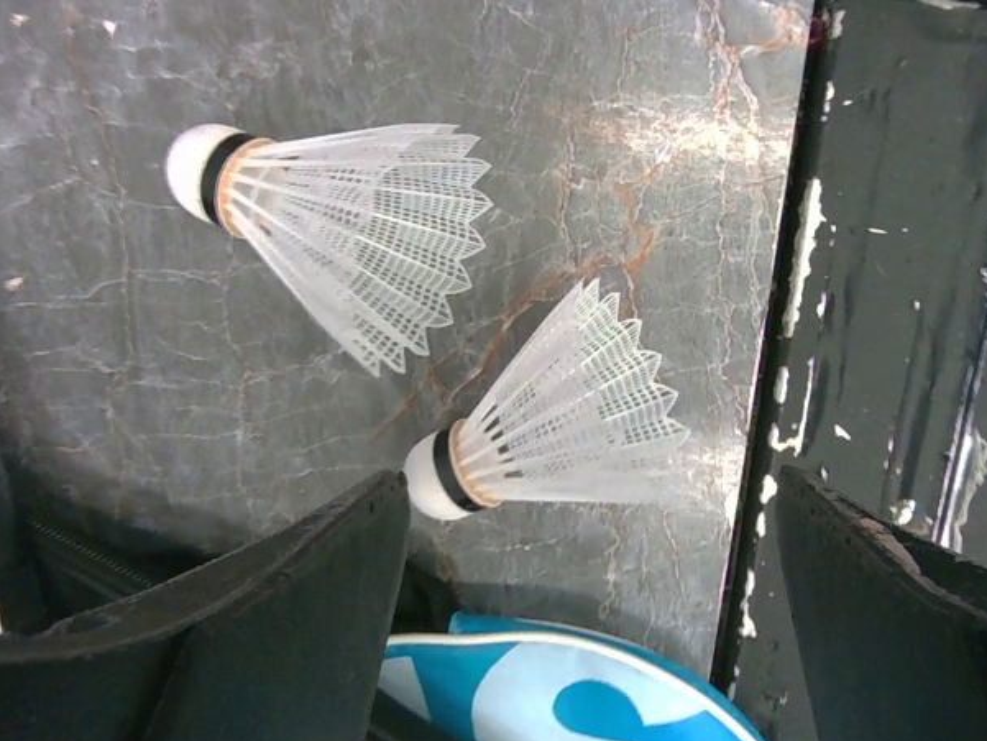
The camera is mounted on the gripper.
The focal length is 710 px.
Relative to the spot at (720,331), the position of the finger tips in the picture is lower.
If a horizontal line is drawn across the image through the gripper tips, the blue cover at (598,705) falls below it.
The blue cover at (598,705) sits 0.107 metres from the gripper's fingertips.
